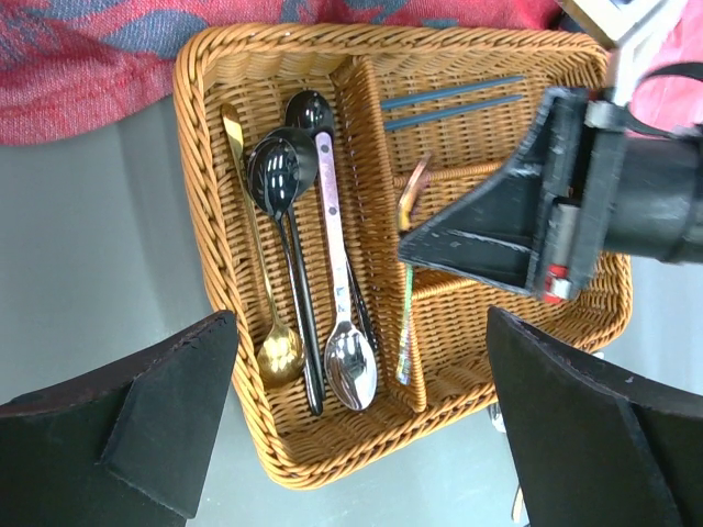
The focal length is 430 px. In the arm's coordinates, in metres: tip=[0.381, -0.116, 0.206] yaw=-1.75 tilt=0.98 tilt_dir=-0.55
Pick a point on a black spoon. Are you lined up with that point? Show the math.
Black spoon: pixel (280, 174)
Where the gripper would land if lowered vertically: (244, 294)
Offset right in the image ≈ 0.016 m
Offset up in the image ≈ 0.081 m
Image right, in the arm's axes = (cos(yaw), sin(yaw)) = (cos(-1.75), sin(-1.75)) = (-0.178, -0.984)
Image up, in the arm's axes = (-sin(yaw), cos(yaw)) = (0.984, -0.178)
Move = offset right × image right + offset up × image up = 0.016 × (-0.178, -0.984) + 0.081 × (0.984, -0.178) = (0.077, -0.030) m
Target = tip + move = (0.381, -0.116) + (0.077, -0.030) = (0.458, -0.146) m
Distance to move = √(0.077² + (-0.030)²) = 0.083 m
Lined up (within 0.02 m)? 0.083 ≥ 0.02, so no
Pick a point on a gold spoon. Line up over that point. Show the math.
Gold spoon: pixel (280, 355)
Where the gripper would land if lowered vertically: (244, 294)
Offset right in the image ≈ 0.024 m
Offset up in the image ≈ -0.044 m
Image right, in the arm's axes = (cos(yaw), sin(yaw)) = (cos(-1.75), sin(-1.75)) = (-0.178, -0.984)
Image up, in the arm's axes = (-sin(yaw), cos(yaw)) = (0.984, -0.178)
Move = offset right × image right + offset up × image up = 0.024 × (-0.178, -0.984) + (-0.044) × (0.984, -0.178) = (-0.048, -0.016) m
Target = tip + move = (0.381, -0.116) + (-0.048, -0.016) = (0.333, -0.132) m
Distance to move = √((-0.048)² + (-0.016)²) = 0.051 m
Lined up to begin with (within 0.02 m)? 0.051 ≥ 0.02, so no
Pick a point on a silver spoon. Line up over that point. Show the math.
Silver spoon: pixel (352, 363)
Where the gripper would land if lowered vertically: (244, 294)
Offset right in the image ≈ 0.078 m
Offset up in the image ≈ -0.055 m
Image right, in the arm's axes = (cos(yaw), sin(yaw)) = (cos(-1.75), sin(-1.75)) = (-0.178, -0.984)
Image up, in the arm's axes = (-sin(yaw), cos(yaw)) = (0.984, -0.178)
Move = offset right × image right + offset up × image up = 0.078 × (-0.178, -0.984) + (-0.055) × (0.984, -0.178) = (-0.068, -0.067) m
Target = tip + move = (0.381, -0.116) + (-0.068, -0.067) = (0.313, -0.183) m
Distance to move = √((-0.068)² + (-0.067)²) = 0.095 m
Lined up to begin with (within 0.02 m)? 0.095 ≥ 0.02, so no
